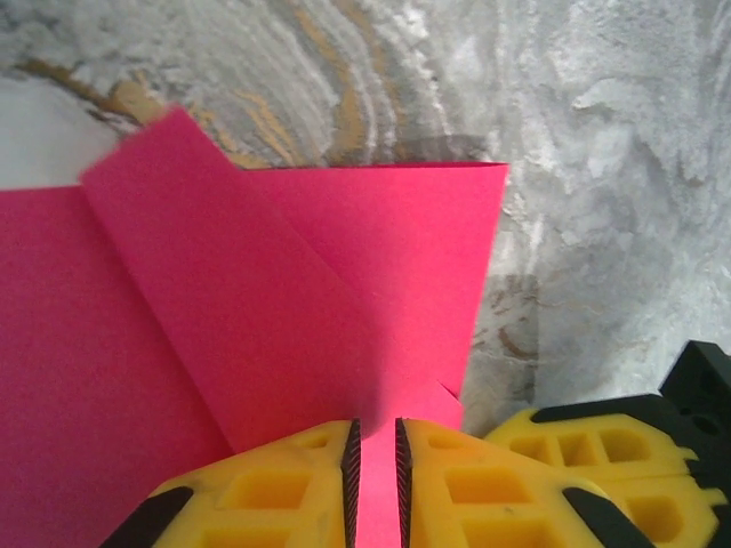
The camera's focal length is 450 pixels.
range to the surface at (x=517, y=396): 0.143 meters
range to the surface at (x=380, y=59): 0.071 meters
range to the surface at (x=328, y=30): 0.064 meters
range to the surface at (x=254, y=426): 0.077 meters
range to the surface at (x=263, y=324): 0.072 meters
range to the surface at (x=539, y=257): 0.123 meters
